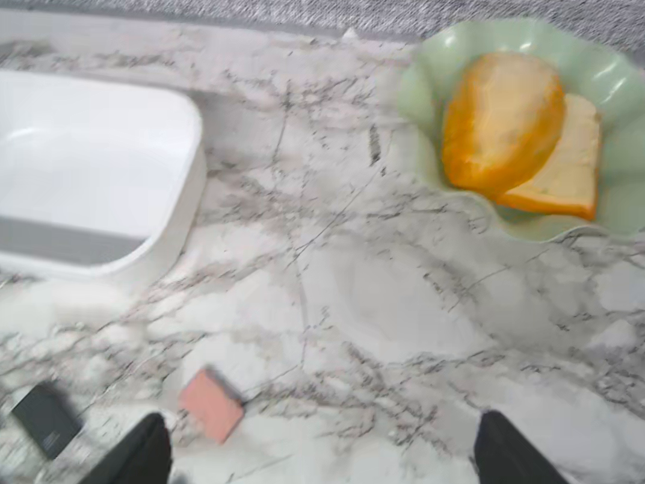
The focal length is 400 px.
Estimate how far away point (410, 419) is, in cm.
28.7
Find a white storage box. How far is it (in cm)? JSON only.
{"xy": [41, 174], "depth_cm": 39.5}
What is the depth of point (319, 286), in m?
0.336
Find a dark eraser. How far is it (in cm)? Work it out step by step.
Position in the image: (41, 412)
Edge pixels: (27, 394), (66, 444)
Size in the image = sqrt((66 - 27)^2 + (444 - 394)^2) = 63 px
Real size ≈ 4.5 cm
Depth = focal length * real size / size in the image = 400 * 4.5 / 63 = 28.6 cm
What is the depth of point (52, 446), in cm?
27.4
